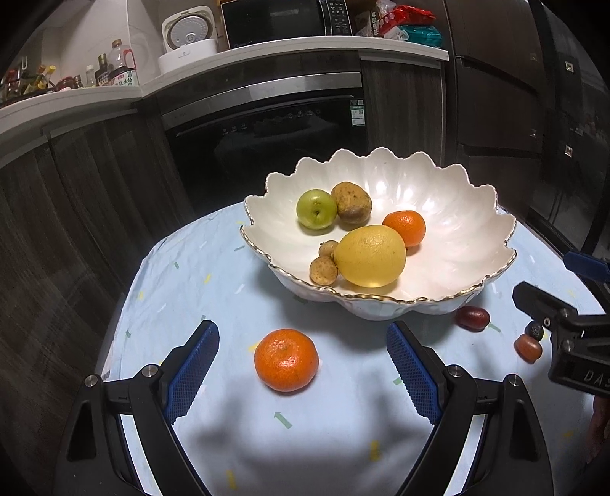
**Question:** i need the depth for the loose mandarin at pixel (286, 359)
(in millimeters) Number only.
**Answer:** 140

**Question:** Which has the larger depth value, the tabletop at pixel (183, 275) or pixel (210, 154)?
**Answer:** pixel (210, 154)

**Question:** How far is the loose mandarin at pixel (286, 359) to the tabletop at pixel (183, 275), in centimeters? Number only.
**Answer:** 19.3

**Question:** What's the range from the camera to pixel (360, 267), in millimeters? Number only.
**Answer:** 181

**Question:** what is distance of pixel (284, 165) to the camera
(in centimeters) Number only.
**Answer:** 67.0

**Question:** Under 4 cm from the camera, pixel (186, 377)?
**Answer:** No

